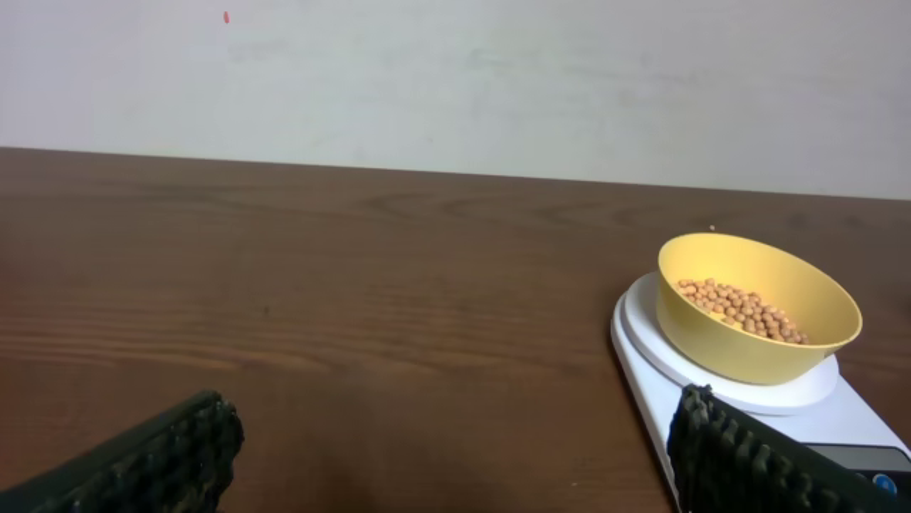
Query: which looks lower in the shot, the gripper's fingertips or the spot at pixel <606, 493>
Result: The spot at pixel <606, 493>
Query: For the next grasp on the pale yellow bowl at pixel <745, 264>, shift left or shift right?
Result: right
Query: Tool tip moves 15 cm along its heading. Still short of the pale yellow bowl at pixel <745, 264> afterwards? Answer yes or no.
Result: Yes
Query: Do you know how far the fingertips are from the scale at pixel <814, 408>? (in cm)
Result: 30.4
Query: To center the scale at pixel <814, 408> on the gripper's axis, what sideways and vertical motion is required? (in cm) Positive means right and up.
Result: 22.5, -14.1
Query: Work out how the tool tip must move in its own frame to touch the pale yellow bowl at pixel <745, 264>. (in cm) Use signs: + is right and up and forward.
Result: 21.4, -8.4, 23.6
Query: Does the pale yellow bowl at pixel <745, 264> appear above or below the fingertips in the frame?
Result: Above
